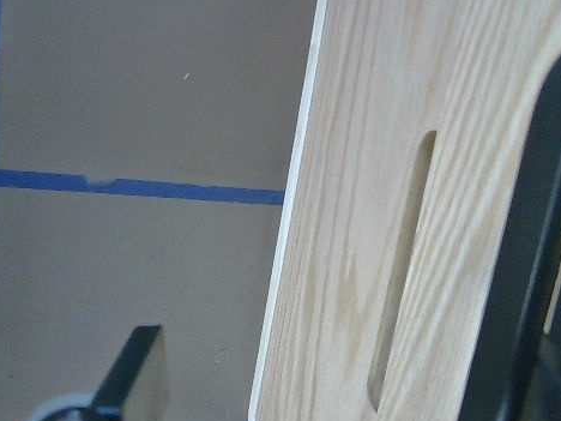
The depth of the point at column 10, row 402 is 34.7 cm.
Judging by eye, the bar located at column 552, row 242 is 11.4 cm from the camera.
For the point at column 410, row 144 versus the point at column 59, row 295, the deeper object is the point at column 59, row 295.
Measured from the camera, the point at column 59, row 118 is 31.8 cm away.
Seen from the camera, the point at column 88, row 178 lies at a depth of 33.0 cm.
The point at column 42, row 265 appears at a camera distance of 33.4 cm.
Judging by eye, the point at column 163, row 253 is 35.5 cm from the camera.
